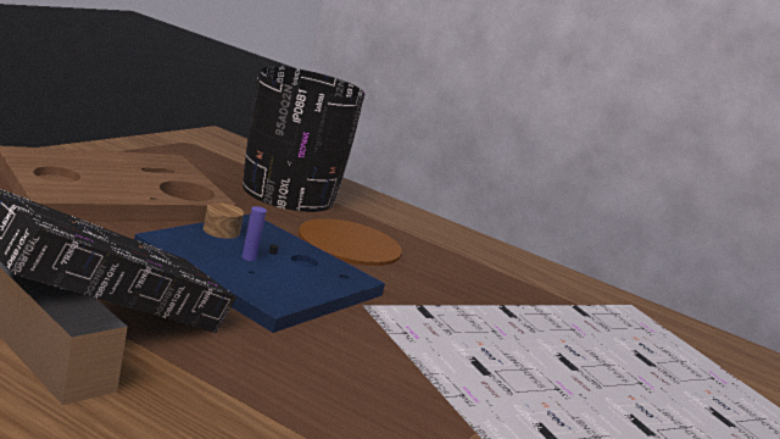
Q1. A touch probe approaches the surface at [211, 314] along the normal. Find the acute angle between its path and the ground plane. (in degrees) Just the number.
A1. 0

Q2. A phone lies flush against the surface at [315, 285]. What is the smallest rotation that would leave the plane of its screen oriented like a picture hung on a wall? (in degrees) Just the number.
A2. 90

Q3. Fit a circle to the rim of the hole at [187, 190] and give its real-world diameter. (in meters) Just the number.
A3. 0.050

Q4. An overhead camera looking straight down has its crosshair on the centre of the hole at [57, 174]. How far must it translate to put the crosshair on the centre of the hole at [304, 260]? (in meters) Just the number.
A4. 0.233

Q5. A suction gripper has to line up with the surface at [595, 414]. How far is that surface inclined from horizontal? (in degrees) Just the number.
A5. 0

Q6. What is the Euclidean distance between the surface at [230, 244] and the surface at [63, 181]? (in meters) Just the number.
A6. 0.173

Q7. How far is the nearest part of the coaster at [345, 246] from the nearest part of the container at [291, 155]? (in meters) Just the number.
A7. 0.026

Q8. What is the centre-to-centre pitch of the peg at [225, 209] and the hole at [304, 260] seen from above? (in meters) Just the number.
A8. 0.078

